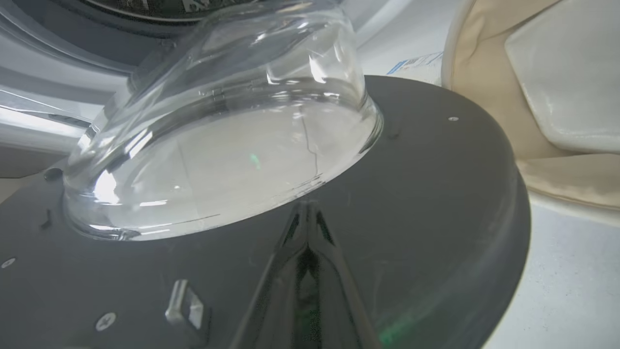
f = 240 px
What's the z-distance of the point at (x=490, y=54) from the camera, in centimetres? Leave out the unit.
27.7

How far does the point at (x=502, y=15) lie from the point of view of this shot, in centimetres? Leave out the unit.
23.8

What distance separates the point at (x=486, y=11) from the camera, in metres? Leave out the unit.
0.240

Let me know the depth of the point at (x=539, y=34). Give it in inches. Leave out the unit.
9.8

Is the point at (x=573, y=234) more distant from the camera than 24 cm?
yes

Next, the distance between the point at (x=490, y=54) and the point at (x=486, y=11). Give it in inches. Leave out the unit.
2.2

